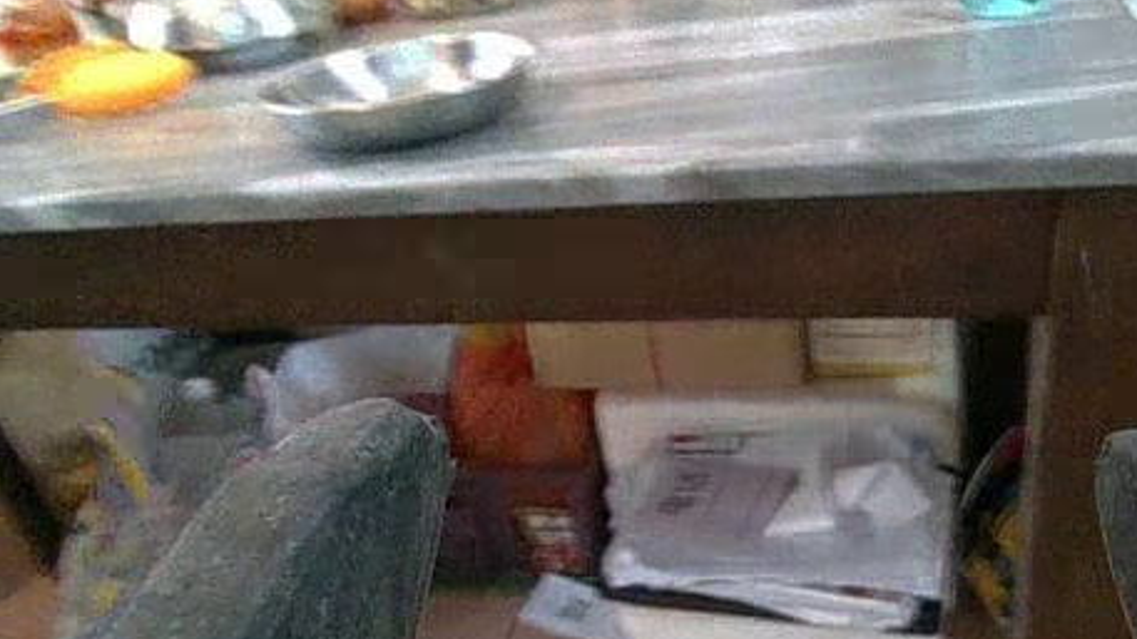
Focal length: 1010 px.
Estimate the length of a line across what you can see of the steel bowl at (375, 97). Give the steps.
True size ≈ 13.0 cm
Edge pixels: (277, 114), (522, 73)
Size in pixels = √((522 - 277)² + (114 - 73)²) = 248 px
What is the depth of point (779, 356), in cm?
108.9
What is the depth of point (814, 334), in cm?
110.0
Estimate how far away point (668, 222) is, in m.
0.502
